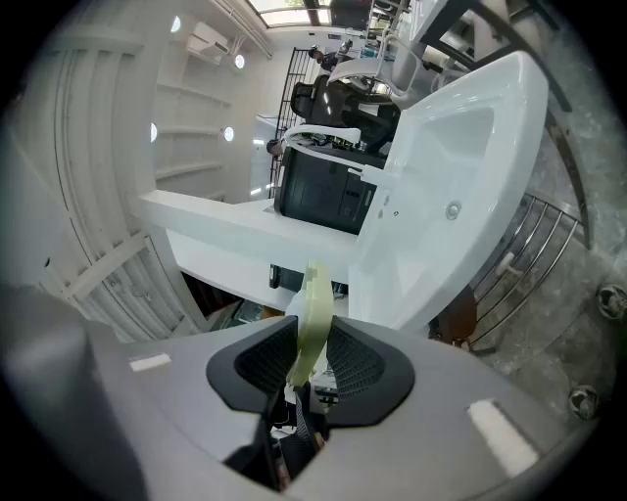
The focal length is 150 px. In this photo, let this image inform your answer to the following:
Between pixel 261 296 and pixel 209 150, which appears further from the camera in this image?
pixel 209 150

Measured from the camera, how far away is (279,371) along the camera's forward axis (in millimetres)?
85

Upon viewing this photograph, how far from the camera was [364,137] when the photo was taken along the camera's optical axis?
98.5 centimetres

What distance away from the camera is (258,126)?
4.505m

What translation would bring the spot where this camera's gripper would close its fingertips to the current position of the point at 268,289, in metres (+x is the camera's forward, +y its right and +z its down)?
(1.436, -0.494, 0.416)

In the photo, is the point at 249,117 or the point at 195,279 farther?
the point at 249,117

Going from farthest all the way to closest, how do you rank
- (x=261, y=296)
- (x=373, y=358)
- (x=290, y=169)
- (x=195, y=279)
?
(x=195, y=279) → (x=261, y=296) → (x=290, y=169) → (x=373, y=358)

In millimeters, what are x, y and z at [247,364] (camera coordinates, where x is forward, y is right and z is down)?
(58, -33, 59)

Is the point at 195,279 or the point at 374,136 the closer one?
the point at 374,136

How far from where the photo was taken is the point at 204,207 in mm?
813

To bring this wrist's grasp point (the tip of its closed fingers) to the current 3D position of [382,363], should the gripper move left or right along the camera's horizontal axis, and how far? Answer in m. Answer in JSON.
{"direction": "right", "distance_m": 0.038}

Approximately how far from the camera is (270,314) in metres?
1.455

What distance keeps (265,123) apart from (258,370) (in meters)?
6.647

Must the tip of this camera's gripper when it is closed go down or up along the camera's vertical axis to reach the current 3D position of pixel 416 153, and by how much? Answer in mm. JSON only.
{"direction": "up", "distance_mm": 324}

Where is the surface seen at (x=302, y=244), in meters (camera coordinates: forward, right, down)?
(0.730, -0.062, -0.011)

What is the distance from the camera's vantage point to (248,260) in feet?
5.860

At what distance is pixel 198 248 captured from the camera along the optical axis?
1785 millimetres

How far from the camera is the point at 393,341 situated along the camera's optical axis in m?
0.066

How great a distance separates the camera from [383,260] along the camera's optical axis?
0.509 metres

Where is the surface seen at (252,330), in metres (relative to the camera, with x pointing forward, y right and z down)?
(0.076, -0.037, 0.049)

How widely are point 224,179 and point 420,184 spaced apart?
22.754 feet

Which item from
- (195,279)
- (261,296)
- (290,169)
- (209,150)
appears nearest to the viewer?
(290,169)

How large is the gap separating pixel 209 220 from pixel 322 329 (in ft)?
3.056

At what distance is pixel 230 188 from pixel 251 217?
609.9 cm

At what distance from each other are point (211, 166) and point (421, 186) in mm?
6741

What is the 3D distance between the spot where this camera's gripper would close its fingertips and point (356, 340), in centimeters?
4.5

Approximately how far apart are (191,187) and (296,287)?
578.4 cm
